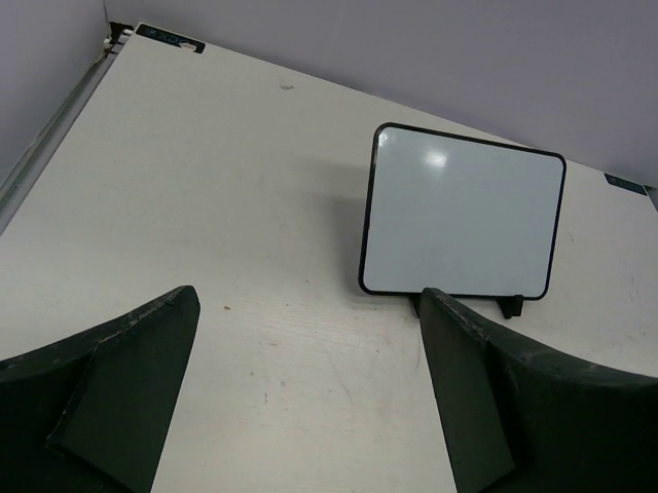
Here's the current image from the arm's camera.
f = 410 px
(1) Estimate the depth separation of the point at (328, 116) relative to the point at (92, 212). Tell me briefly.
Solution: I'd say 0.224 meters.
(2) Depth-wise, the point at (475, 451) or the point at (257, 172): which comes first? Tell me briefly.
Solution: The point at (475, 451) is nearer.
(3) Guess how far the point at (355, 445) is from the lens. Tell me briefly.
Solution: 0.425 meters from the camera.
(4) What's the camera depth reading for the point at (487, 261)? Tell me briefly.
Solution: I'd say 0.547 meters.
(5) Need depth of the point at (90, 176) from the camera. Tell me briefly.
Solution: It's about 0.502 meters away.
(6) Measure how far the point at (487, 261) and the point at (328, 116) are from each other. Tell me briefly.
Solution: 0.361 meters or so.
